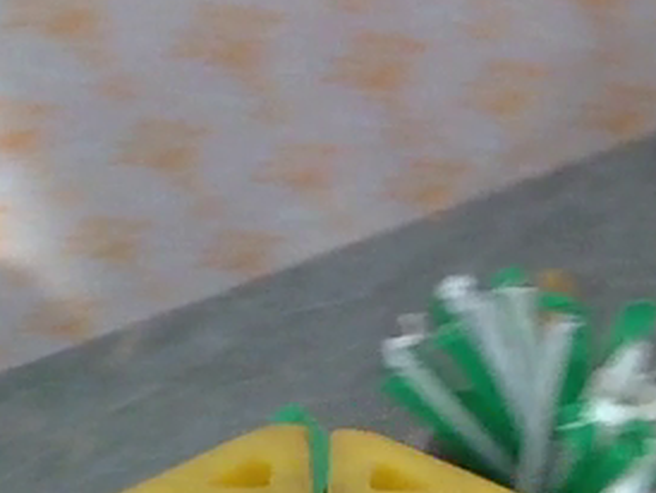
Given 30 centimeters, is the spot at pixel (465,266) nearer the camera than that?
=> No
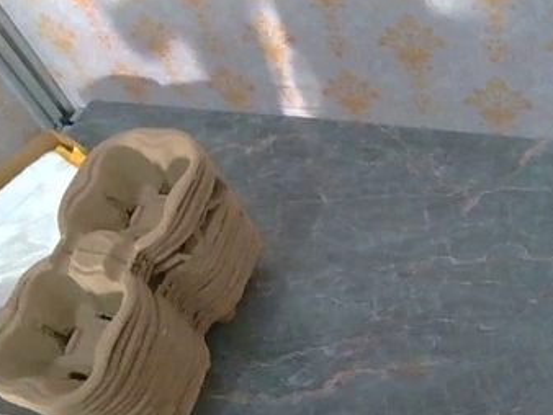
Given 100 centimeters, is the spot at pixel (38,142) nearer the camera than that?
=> Yes
